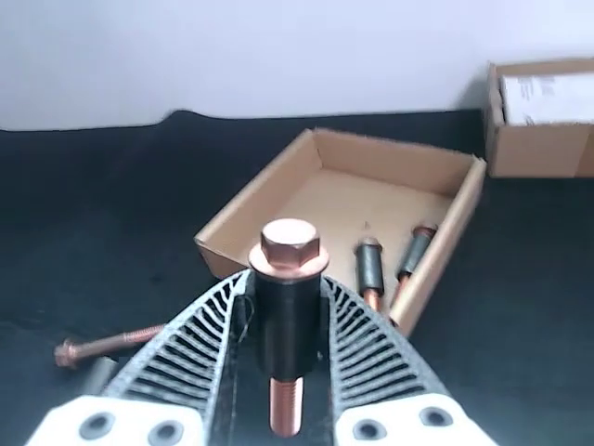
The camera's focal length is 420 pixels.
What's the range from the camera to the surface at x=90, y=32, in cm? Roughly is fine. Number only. 49
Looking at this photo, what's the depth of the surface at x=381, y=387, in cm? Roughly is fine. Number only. 9
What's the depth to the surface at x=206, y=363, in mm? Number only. 92
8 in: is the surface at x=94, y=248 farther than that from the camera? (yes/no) Yes.
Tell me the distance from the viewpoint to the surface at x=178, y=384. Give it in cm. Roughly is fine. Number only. 9
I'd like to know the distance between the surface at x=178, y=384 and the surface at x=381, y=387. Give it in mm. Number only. 41
